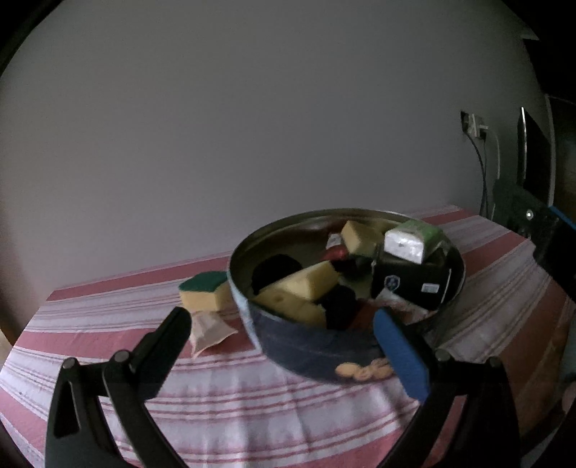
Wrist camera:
1. closer to camera: the red-and-white striped tablecloth near (252, 403) or the point near (414, 241)?
red-and-white striped tablecloth
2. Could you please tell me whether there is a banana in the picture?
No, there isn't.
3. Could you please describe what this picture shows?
A round, dark container full of assorted small items sits on a striped, patterned cloth, with a couple more items beside it, a plain wall behind and dark gripper fingers at the edges of the view.
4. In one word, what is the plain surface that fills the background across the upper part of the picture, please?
Wall
5. Please report the distance between the lens and the small packet near (209, 329). (in cm) A rough figure will do.
20
